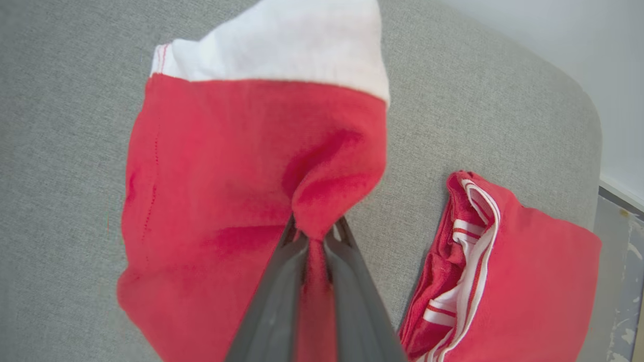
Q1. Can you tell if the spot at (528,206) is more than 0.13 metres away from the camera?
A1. yes

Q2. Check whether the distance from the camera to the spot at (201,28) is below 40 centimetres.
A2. yes

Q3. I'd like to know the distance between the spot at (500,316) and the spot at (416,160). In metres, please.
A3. 0.143 metres

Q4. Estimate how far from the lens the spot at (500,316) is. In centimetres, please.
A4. 18.9 centimetres

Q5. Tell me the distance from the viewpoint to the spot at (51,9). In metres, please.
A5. 0.195 metres

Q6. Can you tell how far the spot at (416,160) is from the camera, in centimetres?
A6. 22.8 centimetres

